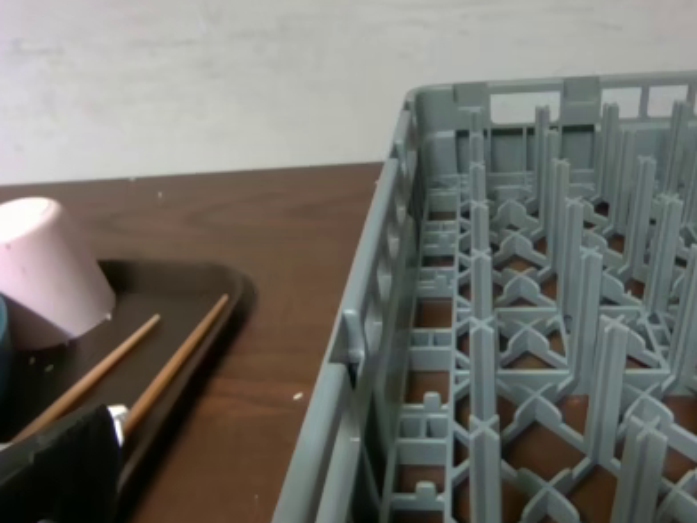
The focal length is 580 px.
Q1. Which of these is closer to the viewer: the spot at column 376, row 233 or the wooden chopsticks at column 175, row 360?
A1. the spot at column 376, row 233

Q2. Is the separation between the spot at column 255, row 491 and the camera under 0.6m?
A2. yes

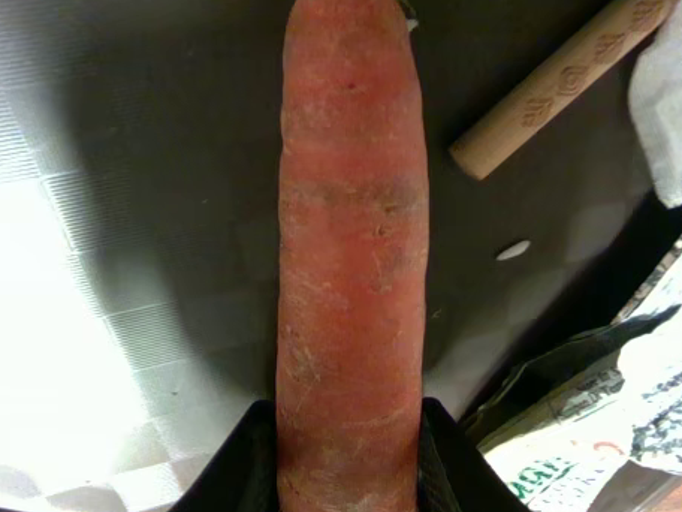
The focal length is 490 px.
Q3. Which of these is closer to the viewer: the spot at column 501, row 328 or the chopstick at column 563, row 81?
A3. the chopstick at column 563, row 81

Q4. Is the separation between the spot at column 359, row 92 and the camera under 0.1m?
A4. yes

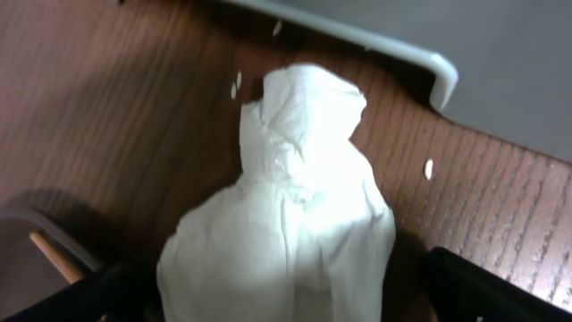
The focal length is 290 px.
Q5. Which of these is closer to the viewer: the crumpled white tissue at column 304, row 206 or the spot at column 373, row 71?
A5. the crumpled white tissue at column 304, row 206

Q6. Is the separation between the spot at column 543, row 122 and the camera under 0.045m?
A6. no

